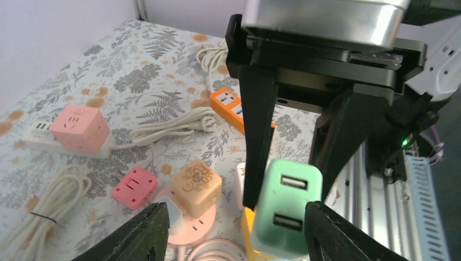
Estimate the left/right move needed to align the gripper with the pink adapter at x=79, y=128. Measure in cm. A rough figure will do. 25cm to the left
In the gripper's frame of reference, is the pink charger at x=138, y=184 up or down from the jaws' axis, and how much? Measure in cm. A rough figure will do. 18cm down
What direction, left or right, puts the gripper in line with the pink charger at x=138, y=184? Left
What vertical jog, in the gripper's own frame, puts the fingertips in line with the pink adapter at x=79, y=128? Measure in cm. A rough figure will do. 9cm down
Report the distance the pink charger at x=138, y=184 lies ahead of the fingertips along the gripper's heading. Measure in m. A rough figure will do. Approx. 0.25m
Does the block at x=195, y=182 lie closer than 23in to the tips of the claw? Yes
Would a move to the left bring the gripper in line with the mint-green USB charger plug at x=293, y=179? No
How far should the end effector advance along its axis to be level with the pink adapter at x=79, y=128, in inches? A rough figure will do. Approx. 11in
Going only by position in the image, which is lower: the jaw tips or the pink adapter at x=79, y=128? The jaw tips
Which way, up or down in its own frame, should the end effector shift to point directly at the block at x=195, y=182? Down
